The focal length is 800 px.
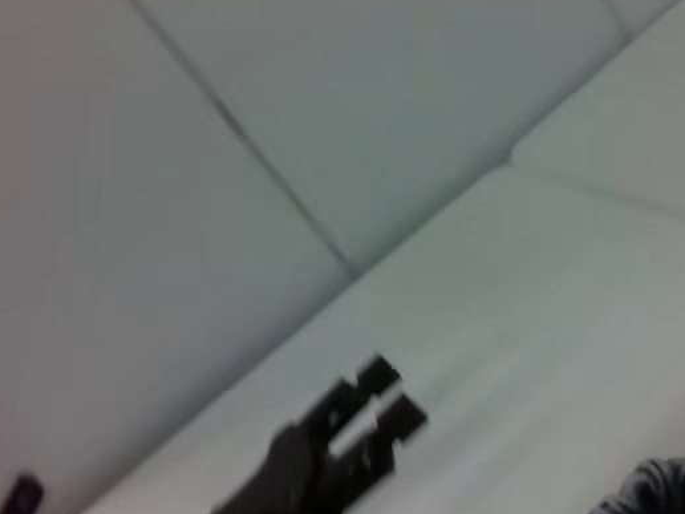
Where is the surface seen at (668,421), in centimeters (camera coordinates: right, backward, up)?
(18.6, -45.7, -9.4)

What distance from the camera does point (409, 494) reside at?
534 millimetres

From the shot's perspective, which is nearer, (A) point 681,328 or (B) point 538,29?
(A) point 681,328

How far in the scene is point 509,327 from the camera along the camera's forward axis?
601 mm

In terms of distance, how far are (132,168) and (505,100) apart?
0.37m

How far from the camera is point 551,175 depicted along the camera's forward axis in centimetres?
71.9

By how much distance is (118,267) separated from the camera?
0.72 metres

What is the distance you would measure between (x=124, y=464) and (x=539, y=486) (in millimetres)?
455

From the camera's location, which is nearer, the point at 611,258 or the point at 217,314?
the point at 611,258

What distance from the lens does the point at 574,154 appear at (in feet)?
2.38

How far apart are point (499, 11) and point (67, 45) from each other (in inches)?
15.51

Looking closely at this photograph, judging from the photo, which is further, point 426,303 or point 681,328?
point 426,303

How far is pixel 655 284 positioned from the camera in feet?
1.79

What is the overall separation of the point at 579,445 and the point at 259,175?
1.260 feet

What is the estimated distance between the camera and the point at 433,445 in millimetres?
554

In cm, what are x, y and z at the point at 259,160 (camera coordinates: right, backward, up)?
(-7.5, -73.1, 8.8)

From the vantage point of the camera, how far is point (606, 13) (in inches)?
31.97

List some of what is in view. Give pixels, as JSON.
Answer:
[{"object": "gathered waistband", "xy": [683, 509]}]
